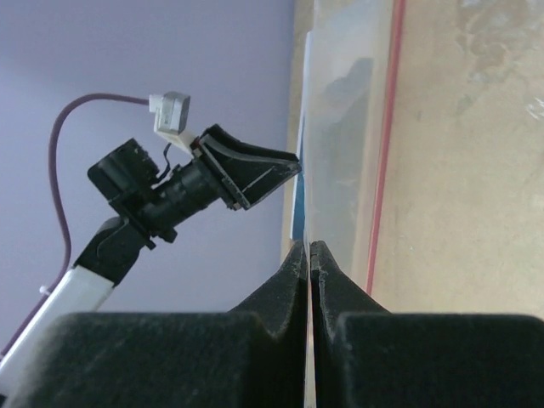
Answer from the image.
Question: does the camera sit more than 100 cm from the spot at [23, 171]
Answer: no

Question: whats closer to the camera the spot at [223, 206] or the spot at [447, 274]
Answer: the spot at [447, 274]

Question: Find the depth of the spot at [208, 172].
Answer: 43.0 cm

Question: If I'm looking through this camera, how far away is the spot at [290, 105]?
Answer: 80.4 cm

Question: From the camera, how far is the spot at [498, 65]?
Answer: 26.8 cm

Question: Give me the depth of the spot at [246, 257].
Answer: 87.4 cm

